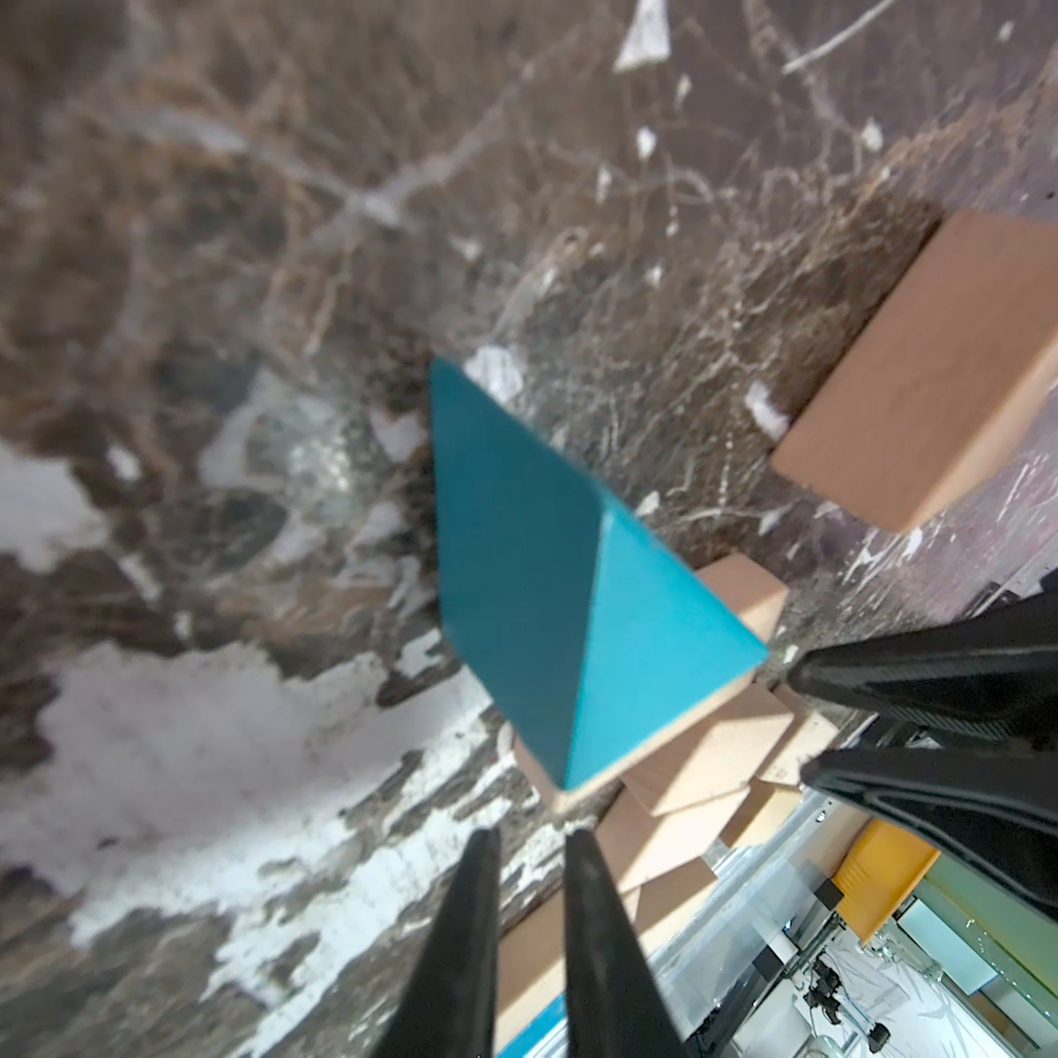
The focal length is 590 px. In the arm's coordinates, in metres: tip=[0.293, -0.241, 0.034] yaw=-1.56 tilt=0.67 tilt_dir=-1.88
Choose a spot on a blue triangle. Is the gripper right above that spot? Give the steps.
Blue triangle: at (559, 588)
Going straight down, the gripper lands at: (462, 759)
Offset right in the picture ≈ 0.000 m
Offset up in the picture ≈ 0.060 m
Picture right, in the arm's axes = (cos(yaw), sin(yaw)) = (cos(-1.56), sin(-1.56)) = (0.011, -1.000)
Picture up, in the arm's axes = (-sin(yaw), cos(yaw)) = (1.000, 0.011)
Move = offset right * picture right + offset up * picture up = 0.000 * (0.011, -1.000) + 0.060 * (1.000, 0.011) = (0.060, 0.001) m
Goal = tip + move = (0.293, -0.241) + (0.060, 0.001) = (0.353, -0.240) m
Length of the move = sqrt(0.060^2 + 0.001^2) = 0.060 m
Lined up (within 0.02 m)? 0.060 >= 0.02, so no
